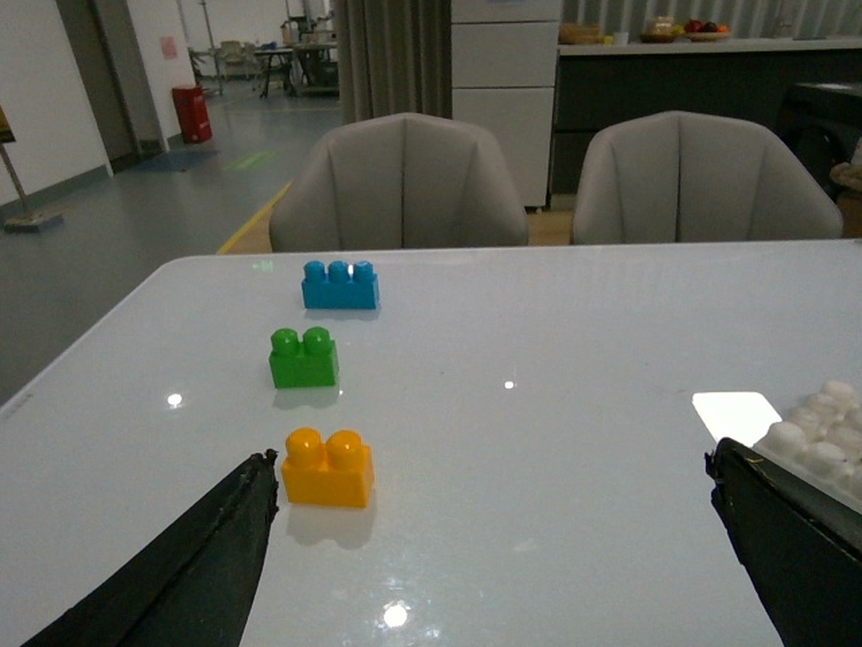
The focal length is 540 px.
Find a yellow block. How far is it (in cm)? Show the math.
Position in the image: (326, 467)
Endpoints: (282, 465), (373, 471)
Span in pixels = √((373 − 282)² + (471 − 465)²) = 91 px
Physical span ≈ 6.9 cm
Distance = focal length × physical span ÷ span in pixels = 540 × 6.9 ÷ 91 = 40.9 cm
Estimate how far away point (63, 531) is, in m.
0.412
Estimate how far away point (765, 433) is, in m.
0.438
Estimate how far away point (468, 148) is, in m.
0.988
